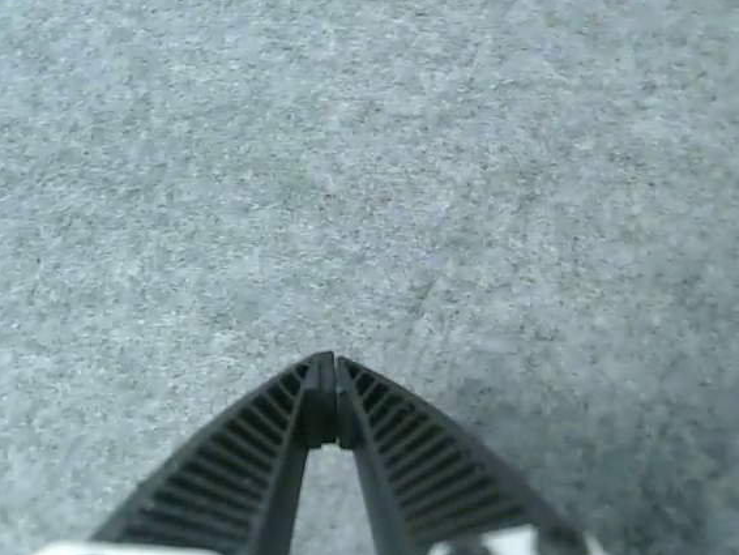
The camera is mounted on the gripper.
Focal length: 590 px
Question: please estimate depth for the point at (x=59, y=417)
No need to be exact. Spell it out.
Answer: twenty centimetres

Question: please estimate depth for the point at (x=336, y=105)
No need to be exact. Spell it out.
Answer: twenty-five centimetres

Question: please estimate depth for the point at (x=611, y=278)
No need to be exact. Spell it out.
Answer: twenty centimetres

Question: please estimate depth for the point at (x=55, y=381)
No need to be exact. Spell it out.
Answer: twenty-one centimetres

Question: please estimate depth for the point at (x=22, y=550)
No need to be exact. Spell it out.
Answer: nineteen centimetres

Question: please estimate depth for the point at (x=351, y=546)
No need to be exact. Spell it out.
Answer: eighteen centimetres

